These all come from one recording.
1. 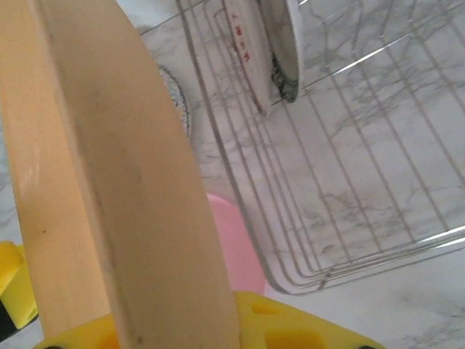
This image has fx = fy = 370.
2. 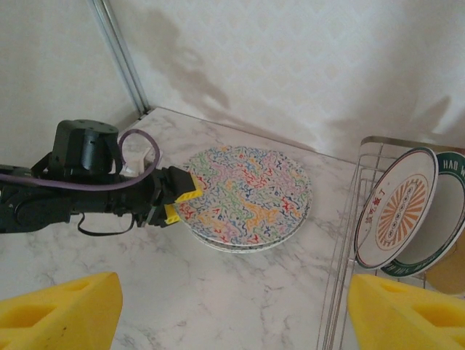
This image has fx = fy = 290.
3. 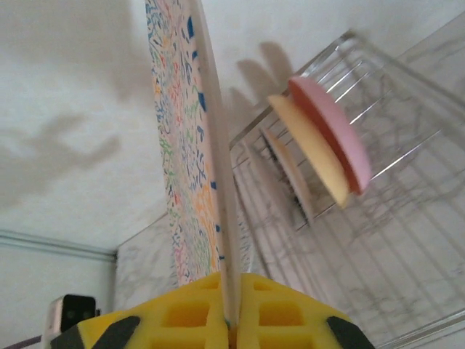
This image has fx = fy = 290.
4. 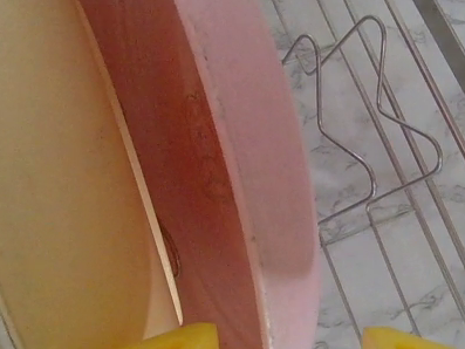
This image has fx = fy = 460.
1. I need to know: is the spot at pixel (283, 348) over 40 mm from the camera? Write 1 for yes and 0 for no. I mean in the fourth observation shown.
1
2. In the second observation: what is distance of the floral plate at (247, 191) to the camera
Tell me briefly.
It's roughly 555 mm from the lens.
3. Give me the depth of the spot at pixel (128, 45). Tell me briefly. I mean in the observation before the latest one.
It's 407 mm away.
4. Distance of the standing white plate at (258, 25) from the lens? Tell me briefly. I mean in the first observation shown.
Approximately 315 mm.
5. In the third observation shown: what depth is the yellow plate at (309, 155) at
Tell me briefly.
Approximately 335 mm.
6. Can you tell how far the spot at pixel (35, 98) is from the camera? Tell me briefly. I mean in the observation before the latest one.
Roughly 449 mm from the viewpoint.
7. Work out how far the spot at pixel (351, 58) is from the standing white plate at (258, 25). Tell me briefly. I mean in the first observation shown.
roughly 166 mm
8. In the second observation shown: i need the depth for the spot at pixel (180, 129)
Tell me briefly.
Around 761 mm.
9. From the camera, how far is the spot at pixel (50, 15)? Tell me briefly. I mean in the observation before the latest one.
Around 357 mm.
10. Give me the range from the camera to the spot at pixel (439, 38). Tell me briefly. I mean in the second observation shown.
Looks like 373 mm.
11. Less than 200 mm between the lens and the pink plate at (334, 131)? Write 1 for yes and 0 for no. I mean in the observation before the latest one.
0
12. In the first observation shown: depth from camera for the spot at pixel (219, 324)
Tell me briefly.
About 65 mm from the camera.
